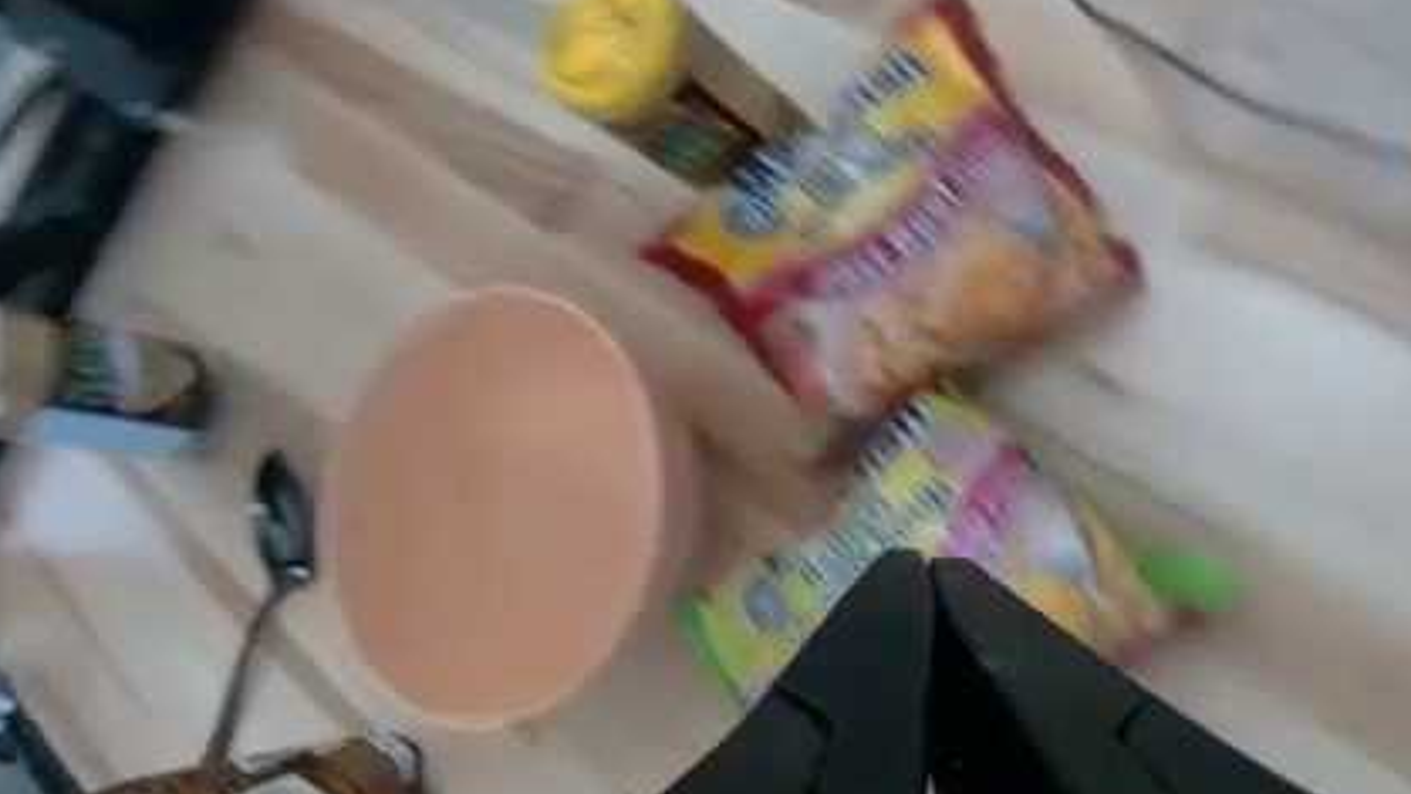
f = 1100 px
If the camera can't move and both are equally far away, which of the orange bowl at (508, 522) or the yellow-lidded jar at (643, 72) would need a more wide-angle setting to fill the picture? The orange bowl.
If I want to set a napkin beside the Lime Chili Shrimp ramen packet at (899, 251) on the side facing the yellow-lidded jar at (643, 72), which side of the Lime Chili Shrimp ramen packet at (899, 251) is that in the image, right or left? Left.
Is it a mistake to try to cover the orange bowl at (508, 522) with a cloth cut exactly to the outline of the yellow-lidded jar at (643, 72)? Yes.
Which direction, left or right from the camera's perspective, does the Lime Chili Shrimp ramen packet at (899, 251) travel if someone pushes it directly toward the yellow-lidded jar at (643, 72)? Left.
